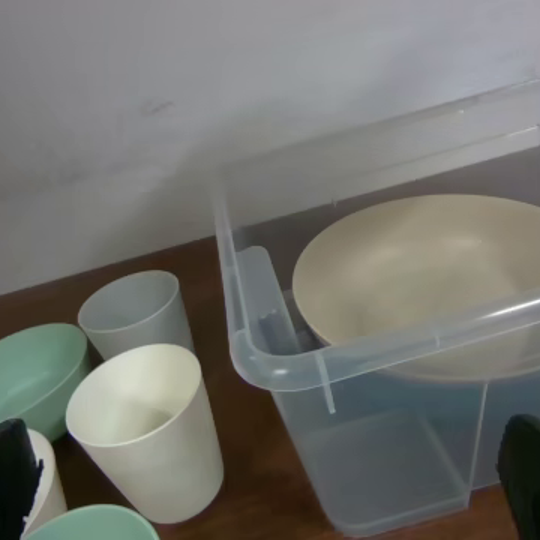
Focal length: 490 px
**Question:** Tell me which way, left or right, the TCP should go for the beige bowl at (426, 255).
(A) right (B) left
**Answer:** (A)

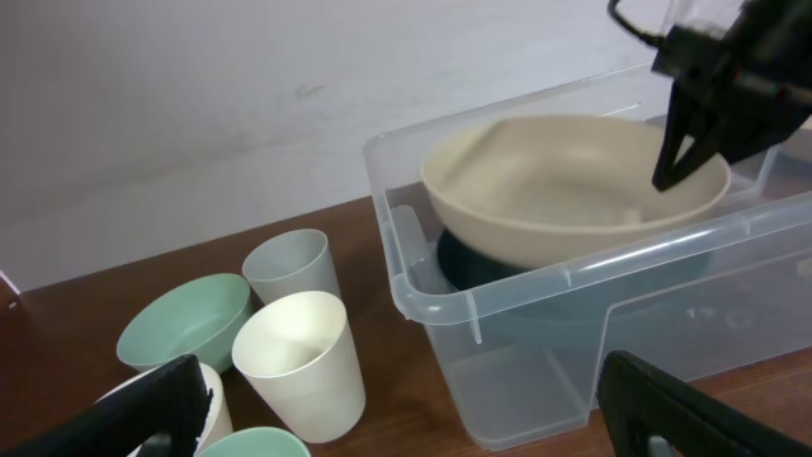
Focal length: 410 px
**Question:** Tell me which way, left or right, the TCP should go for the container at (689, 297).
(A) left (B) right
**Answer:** (B)

